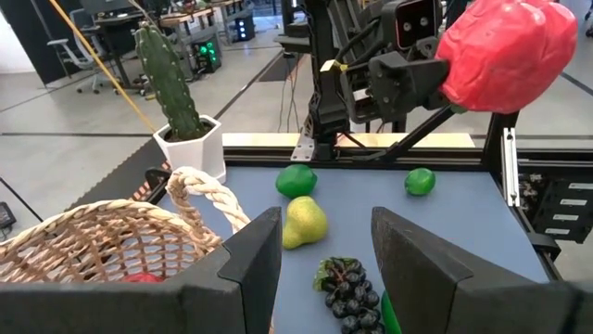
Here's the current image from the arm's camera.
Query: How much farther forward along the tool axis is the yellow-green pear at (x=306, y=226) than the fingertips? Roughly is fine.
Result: 34 cm
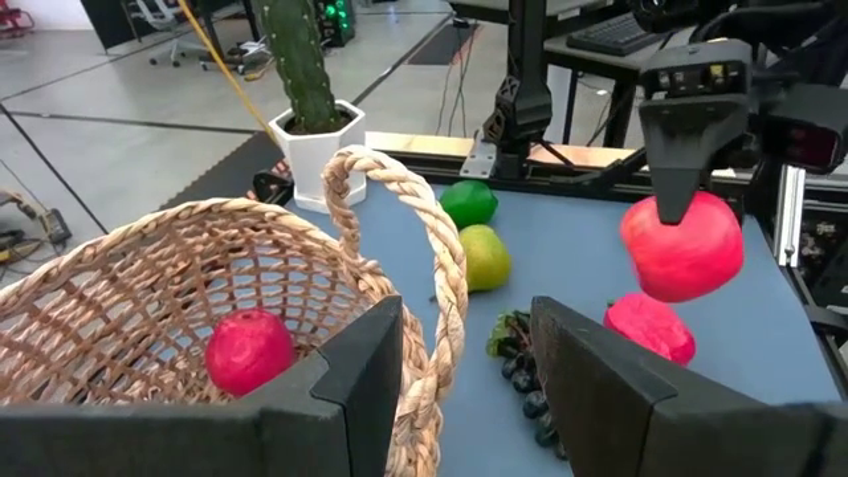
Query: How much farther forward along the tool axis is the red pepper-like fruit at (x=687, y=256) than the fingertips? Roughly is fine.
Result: 15 cm
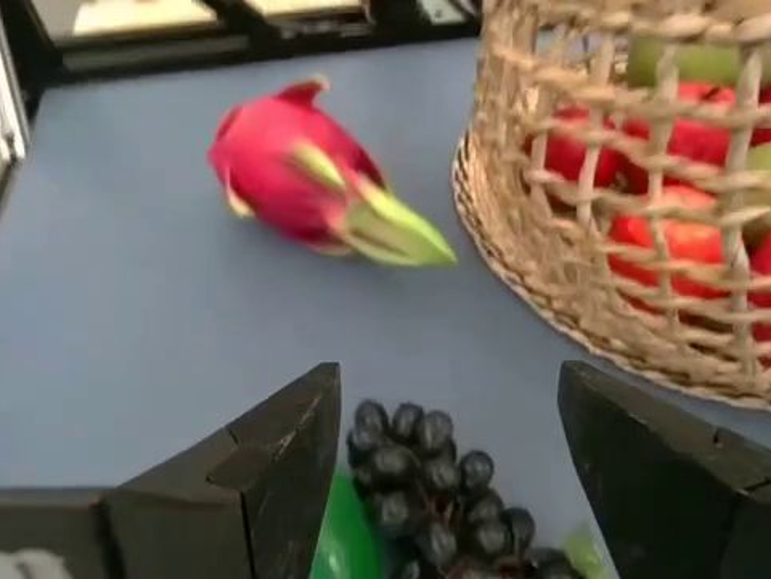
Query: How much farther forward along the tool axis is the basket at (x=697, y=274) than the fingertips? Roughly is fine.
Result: 11 cm
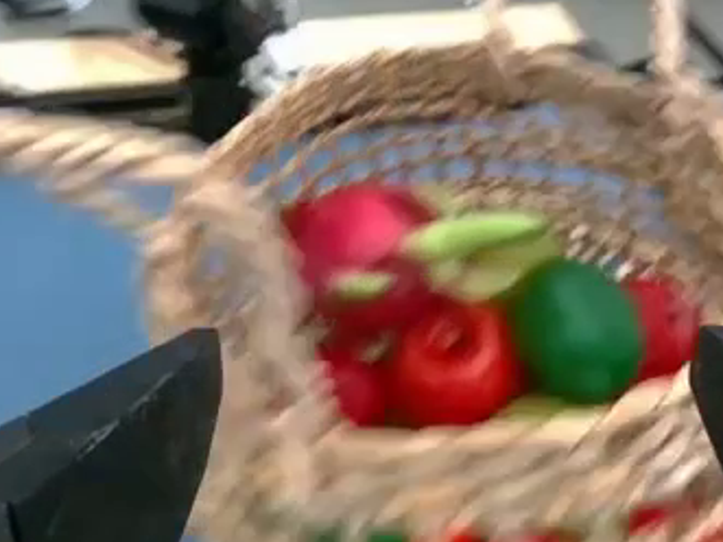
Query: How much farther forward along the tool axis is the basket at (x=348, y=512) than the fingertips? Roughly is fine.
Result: 7 cm
